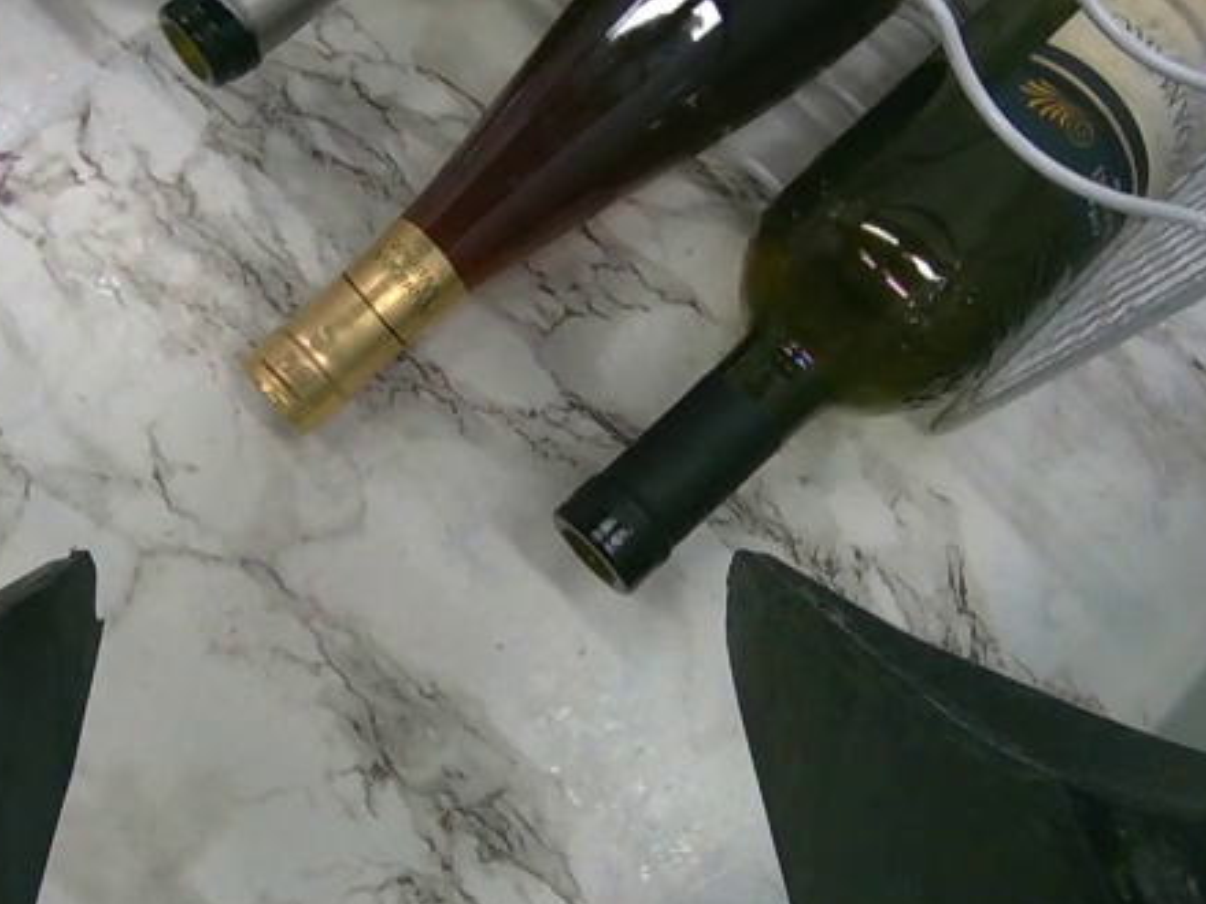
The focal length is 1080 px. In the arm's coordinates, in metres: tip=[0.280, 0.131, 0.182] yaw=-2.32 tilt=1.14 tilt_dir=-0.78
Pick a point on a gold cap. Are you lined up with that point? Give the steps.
Gold cap: pixel (401, 286)
Where the gripper would land, going straight down: (396, 667)
Offset right in the picture ≈ 0.001 m
Offset up in the picture ≈ 0.100 m
Picture right, in the arm's axes = (cos(yaw), sin(yaw)) = (cos(-2.32), sin(-2.32)) = (-0.681, -0.732)
Picture up, in the arm's axes = (-sin(yaw), cos(yaw)) = (0.732, -0.681)
Move = offset right * picture right + offset up * picture up = 0.001 * (-0.681, -0.732) + 0.100 * (0.732, -0.681) = (0.073, -0.069) m
Goal = tip + move = (0.280, 0.131) + (0.073, -0.069) = (0.353, 0.062) m
Distance to move = sqrt(0.073^2 + (-0.069)^2) = 0.100 m
Lined up (within 0.02 m)? 0.100 >= 0.02, so no
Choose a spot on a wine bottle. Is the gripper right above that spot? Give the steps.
Wine bottle: pixel (919, 242)
Where the gripper would land, going straight down: (396, 667)
Offset right in the picture ≈ 0.134 m
Offset up in the picture ≈ 0.101 m
Picture right, in the arm's axes = (cos(yaw), sin(yaw)) = (cos(-2.32), sin(-2.32)) = (-0.681, -0.732)
Picture up, in the arm's axes = (-sin(yaw), cos(yaw)) = (0.732, -0.681)
Move = offset right * picture right + offset up * picture up = 0.134 * (-0.681, -0.732) + 0.101 * (0.732, -0.681) = (-0.017, -0.167) m
Goal = tip + move = (0.280, 0.131) + (-0.017, -0.167) = (0.263, -0.036) m
Distance to move = sqrt((-0.017)^2 + (-0.167)^2) = 0.168 m
Lined up (within 0.02 m)? 0.168 >= 0.02, so no
